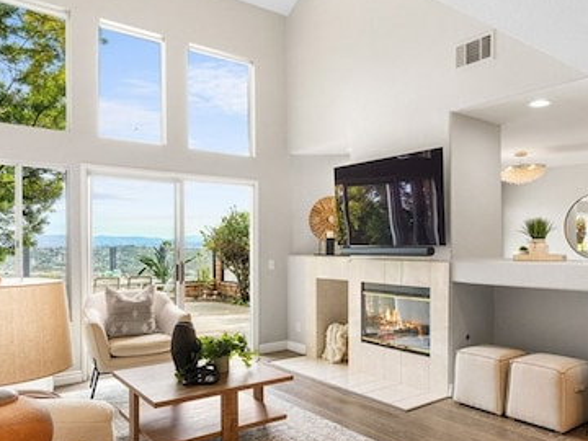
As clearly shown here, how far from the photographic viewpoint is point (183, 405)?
3.86 m

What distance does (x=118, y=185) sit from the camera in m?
5.50

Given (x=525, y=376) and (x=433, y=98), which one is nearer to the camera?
(x=525, y=376)

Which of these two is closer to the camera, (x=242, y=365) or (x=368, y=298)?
(x=242, y=365)

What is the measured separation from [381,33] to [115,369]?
3985 millimetres

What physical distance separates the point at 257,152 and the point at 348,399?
3.34m

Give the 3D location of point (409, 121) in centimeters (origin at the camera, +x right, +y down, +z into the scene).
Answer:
(111, -94, 473)

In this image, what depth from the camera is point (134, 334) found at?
466cm

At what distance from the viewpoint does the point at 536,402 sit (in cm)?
334

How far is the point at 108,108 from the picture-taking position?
550 cm

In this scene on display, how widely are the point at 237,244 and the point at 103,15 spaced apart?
2.81 meters

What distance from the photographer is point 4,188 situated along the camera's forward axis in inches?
196

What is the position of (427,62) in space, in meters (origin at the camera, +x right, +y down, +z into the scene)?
(1.24, -1.45, 4.57)

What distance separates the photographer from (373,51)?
5.21m

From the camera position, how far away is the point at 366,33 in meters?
5.31

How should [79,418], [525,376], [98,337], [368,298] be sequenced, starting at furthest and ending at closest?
[368,298] → [98,337] → [525,376] → [79,418]

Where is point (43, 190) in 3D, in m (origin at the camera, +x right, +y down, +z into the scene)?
(-2.36, -0.27, 5.11)

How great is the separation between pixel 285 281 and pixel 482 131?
3.15m

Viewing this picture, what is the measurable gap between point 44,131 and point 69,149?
0.25 m

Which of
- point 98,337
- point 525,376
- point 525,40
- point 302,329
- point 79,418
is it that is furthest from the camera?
point 302,329

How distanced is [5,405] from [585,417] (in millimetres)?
3597

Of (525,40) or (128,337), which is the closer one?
(525,40)

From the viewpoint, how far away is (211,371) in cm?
328
